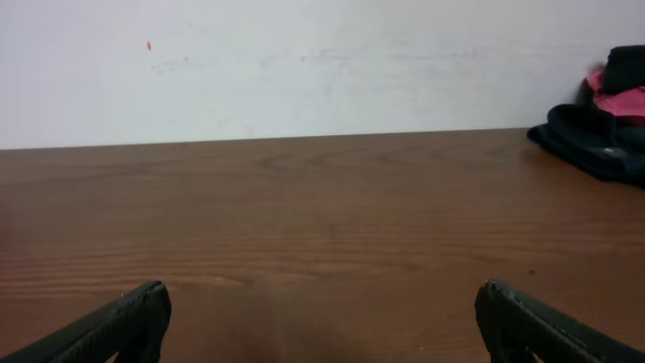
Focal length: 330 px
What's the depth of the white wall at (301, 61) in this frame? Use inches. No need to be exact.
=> 22 inches.
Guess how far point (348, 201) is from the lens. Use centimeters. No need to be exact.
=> 43 centimeters.
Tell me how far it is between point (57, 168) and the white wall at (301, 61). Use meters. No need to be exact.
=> 0.42 meters.
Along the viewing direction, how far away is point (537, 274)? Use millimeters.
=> 324 millimeters.
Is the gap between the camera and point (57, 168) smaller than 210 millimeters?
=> No.
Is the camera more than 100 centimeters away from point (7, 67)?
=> No.
